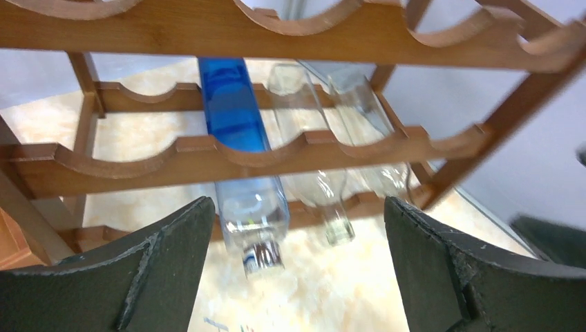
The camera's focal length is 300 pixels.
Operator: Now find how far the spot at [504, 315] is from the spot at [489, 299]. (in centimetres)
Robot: 0.4 cm
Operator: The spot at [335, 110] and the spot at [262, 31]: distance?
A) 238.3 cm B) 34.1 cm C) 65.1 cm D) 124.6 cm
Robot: B)
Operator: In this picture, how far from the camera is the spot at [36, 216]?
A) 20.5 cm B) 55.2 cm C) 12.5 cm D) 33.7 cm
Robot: A)
